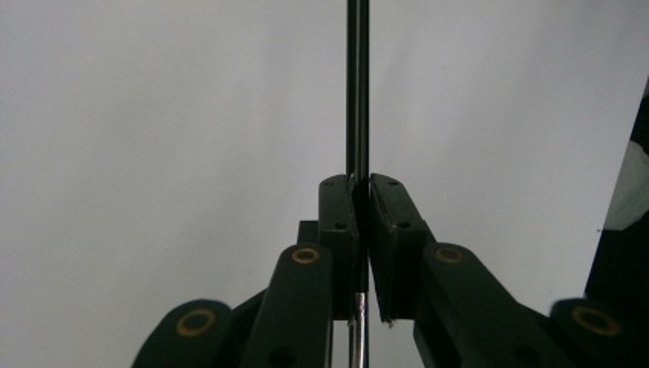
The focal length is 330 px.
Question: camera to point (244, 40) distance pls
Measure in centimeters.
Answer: 19.4 centimeters.

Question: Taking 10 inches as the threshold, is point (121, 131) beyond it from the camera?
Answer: No.

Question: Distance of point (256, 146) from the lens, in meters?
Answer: 0.180 meters.

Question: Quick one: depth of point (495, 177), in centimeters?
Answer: 17.9 centimeters.

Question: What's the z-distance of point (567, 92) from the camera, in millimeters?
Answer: 190 millimeters.

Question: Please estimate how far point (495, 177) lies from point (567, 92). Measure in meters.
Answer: 0.070 meters.

